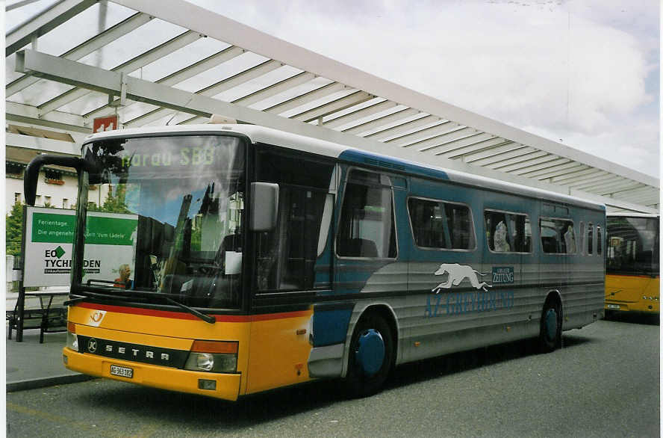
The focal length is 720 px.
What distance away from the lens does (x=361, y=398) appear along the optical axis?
7969 mm

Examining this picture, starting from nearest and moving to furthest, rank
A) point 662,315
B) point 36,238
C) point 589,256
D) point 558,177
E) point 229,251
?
point 662,315 → point 229,251 → point 36,238 → point 589,256 → point 558,177

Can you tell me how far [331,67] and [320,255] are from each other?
6975 millimetres

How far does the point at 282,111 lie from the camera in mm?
15172

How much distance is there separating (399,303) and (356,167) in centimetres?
175

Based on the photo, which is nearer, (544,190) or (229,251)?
(229,251)

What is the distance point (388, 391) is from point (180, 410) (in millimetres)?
2579

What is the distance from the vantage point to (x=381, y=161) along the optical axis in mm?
8359

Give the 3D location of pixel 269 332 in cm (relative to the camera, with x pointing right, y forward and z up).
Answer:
(-57, 658, -103)

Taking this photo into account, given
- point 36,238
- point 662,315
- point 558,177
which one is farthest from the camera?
point 558,177

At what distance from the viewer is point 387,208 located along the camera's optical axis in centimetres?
839

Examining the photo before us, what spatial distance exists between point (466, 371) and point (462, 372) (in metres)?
0.16

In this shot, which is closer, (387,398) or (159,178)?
(159,178)

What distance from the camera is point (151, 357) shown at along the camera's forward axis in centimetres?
639

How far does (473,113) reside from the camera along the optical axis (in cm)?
1784

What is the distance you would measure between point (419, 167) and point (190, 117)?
7.50m

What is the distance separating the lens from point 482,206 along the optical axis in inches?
408

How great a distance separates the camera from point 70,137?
667 inches

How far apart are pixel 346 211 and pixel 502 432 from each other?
106 inches

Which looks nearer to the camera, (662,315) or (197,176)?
(662,315)

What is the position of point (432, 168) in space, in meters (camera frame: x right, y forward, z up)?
(1.30, 9.34, 0.65)

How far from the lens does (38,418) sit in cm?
657

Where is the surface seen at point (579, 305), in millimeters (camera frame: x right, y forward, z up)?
(4671, 13664, -1627)
